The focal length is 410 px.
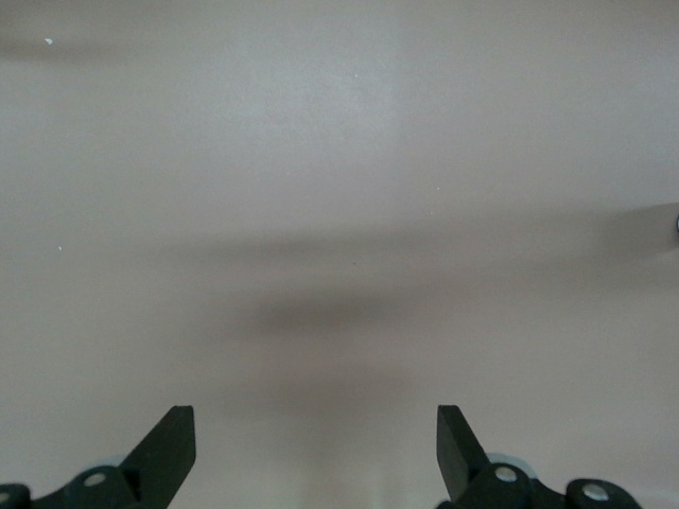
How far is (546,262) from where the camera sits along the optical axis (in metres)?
0.58

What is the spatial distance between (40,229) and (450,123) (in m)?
0.54

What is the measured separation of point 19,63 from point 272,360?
476mm

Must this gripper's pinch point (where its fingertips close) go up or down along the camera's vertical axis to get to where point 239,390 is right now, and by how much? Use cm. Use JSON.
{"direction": "down", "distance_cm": 13.2}

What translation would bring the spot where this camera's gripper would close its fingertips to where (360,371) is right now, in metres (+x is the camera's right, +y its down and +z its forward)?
(0.036, 0.104, 0.443)

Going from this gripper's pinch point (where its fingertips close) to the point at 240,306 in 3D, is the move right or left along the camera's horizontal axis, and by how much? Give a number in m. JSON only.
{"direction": "left", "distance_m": 0.131}

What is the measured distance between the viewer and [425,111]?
20.26 inches

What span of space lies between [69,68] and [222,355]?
40.6 centimetres

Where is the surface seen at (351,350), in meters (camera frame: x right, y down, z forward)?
(0.013, 0.133, 0.597)

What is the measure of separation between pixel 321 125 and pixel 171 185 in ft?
0.67

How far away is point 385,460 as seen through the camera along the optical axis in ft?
2.14

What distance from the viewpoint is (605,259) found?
583 mm

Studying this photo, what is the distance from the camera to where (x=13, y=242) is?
1.728 feet

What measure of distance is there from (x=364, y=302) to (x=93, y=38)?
0.46 metres

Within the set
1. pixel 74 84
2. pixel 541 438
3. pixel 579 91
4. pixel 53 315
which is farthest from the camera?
pixel 541 438

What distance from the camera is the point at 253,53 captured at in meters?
0.48

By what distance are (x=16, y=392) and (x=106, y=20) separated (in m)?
0.52

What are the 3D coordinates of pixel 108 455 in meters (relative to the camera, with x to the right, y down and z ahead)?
(-0.356, 0.299, 0.619)

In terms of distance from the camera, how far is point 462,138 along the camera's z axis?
1.725 feet

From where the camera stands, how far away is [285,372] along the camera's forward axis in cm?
60.0

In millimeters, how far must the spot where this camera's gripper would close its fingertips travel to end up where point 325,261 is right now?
399

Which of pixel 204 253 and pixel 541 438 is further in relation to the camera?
pixel 541 438

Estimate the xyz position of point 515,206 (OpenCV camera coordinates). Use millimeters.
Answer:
(233, -71, 554)

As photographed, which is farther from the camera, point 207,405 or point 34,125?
point 207,405

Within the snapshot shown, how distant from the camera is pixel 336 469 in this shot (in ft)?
2.13

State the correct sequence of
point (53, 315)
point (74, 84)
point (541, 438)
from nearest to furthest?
point (74, 84)
point (53, 315)
point (541, 438)

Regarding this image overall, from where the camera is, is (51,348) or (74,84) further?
(51,348)
